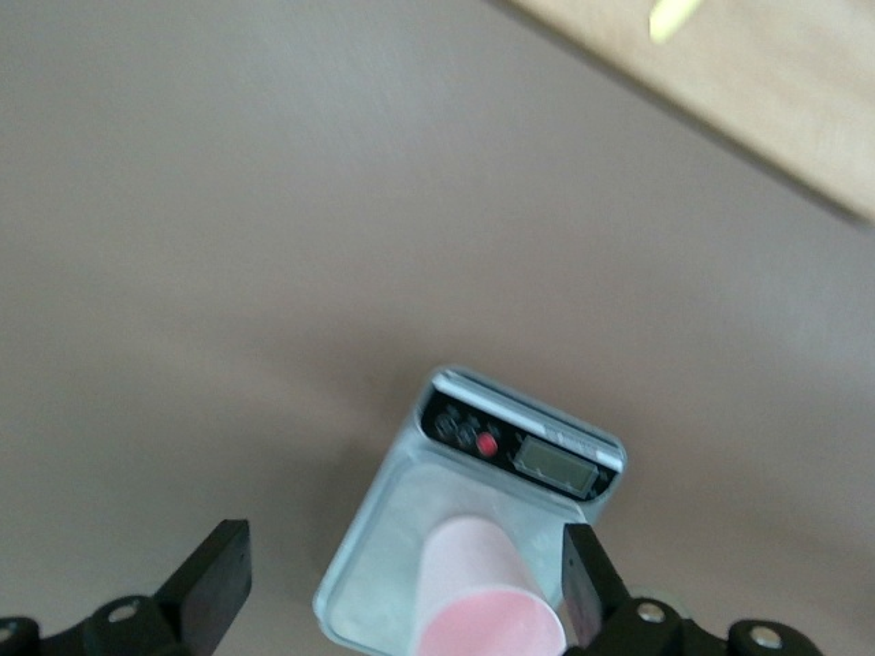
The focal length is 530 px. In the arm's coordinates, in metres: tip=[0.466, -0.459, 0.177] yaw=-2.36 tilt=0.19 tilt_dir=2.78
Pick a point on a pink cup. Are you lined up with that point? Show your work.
Pink cup: pixel (481, 607)
Spot straight below the gripper: (402, 356)
Offset right in the image ≈ 0.031 m
Offset up in the image ≈ -0.079 m
Image right, in the arm's axes = (cos(yaw), sin(yaw)) = (cos(-2.36), sin(-2.36)) = (-0.710, -0.704)
Image up, in the arm's axes = (-sin(yaw), cos(yaw)) = (0.704, -0.710)
Move = offset right × image right + offset up × image up = 0.031 × (-0.710, -0.704) + (-0.079) × (0.704, -0.710) = (-0.078, 0.034) m
New position = tip + move = (0.466, -0.459) + (-0.078, 0.034) = (0.388, -0.425) m
Distance to move = √((-0.078)² + 0.034²) = 0.085 m
Lined up (within 0.02 m)? 0.085 ≥ 0.02, so no
